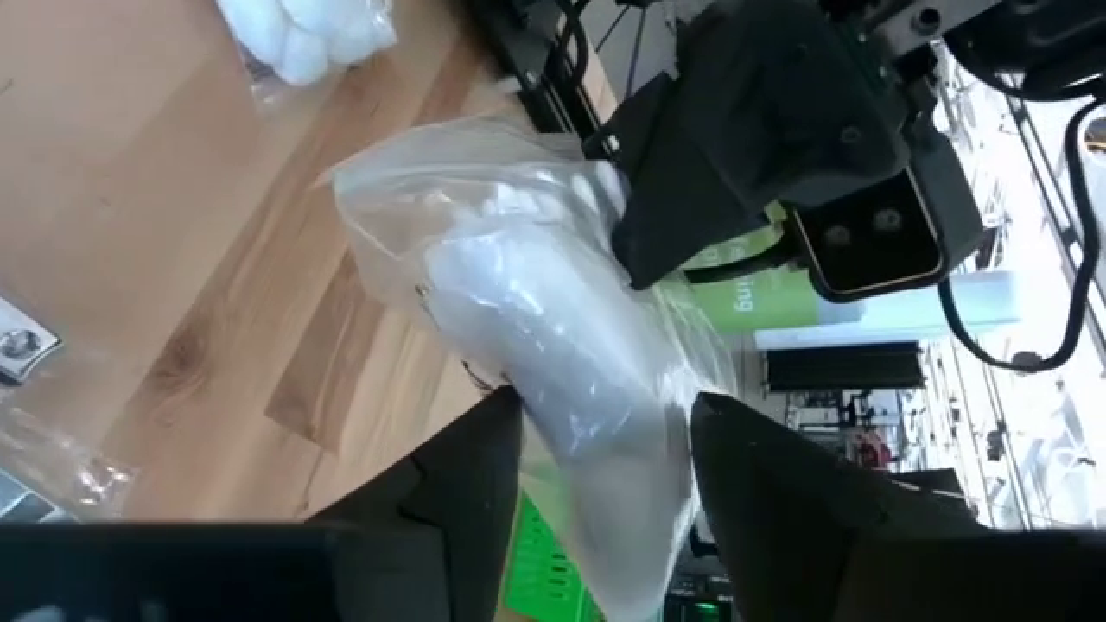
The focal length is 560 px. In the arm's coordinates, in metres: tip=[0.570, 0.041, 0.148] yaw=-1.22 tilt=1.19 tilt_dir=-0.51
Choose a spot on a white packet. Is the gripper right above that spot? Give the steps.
White packet: pixel (553, 372)
Where the gripper would land: (607, 407)
Error right in the image ~ -0.008 m
Error up in the image ~ 0.006 m
Image right, in the arm's axes = (cos(yaw), sin(yaw)) = (cos(-1.22), sin(-1.22)) = (0.344, -0.939)
Image up, in the arm's axes = (-sin(yaw), cos(yaw)) = (0.939, 0.344)
Move = error right * image right + error up * image up = -0.008 * (0.344, -0.939) + 0.006 * (0.939, 0.344) = (0.003, 0.010) m
Target = tip + move = (0.570, 0.041) + (0.003, 0.010) = (0.573, 0.051) m
Length of the move = sqrt(0.003**2 + 0.010**2) = 0.010 m
Lined up (within 0.02 m)? 0.010 < 0.02, so yes
